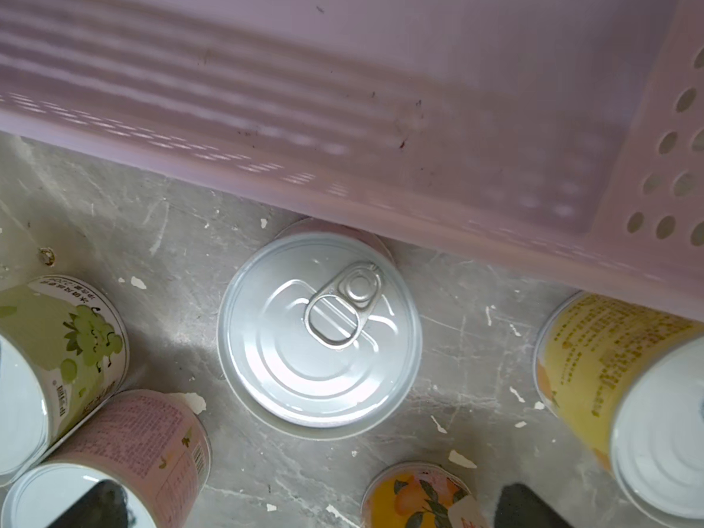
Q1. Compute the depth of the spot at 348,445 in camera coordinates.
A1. about 9 in

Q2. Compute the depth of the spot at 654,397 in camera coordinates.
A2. about 6 in

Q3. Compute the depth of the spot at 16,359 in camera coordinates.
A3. about 6 in

